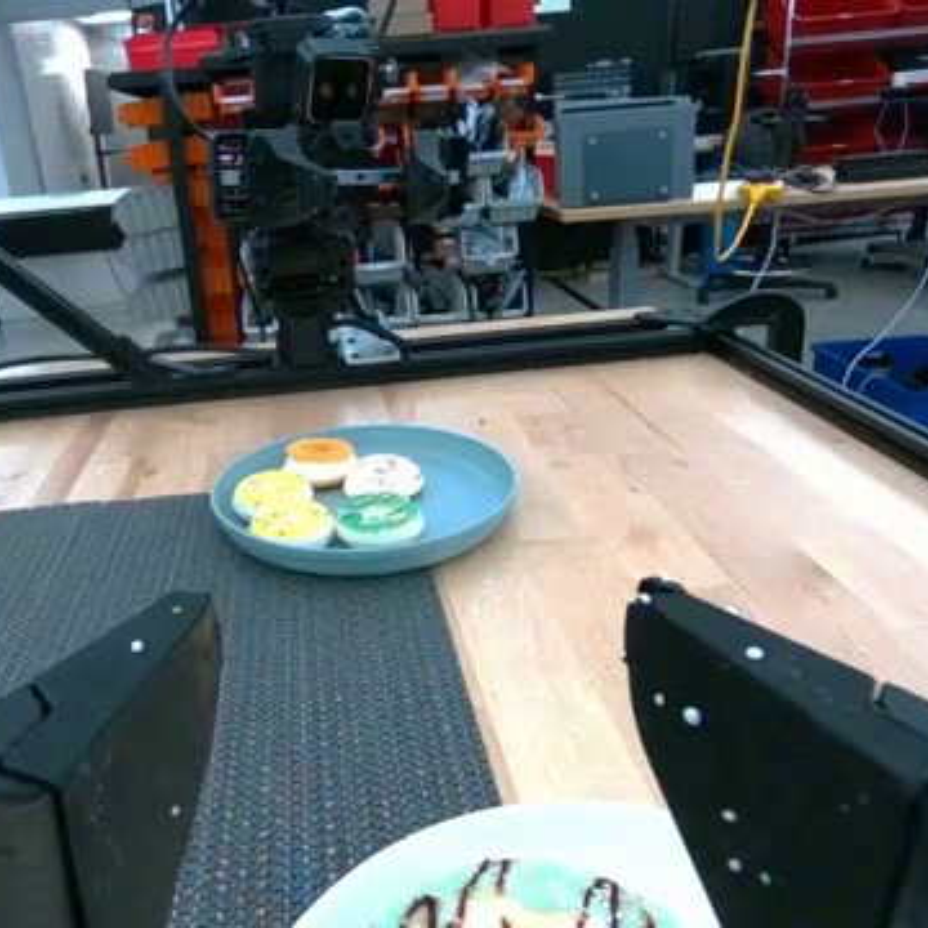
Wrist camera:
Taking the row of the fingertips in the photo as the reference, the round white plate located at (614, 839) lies below it.
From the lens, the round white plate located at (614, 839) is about 9.8 inches away.
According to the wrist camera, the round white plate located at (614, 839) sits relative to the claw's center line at 5.3 inches down.
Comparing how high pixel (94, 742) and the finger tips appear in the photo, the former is lower.
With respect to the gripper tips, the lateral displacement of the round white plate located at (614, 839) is 2.7 inches to the right.
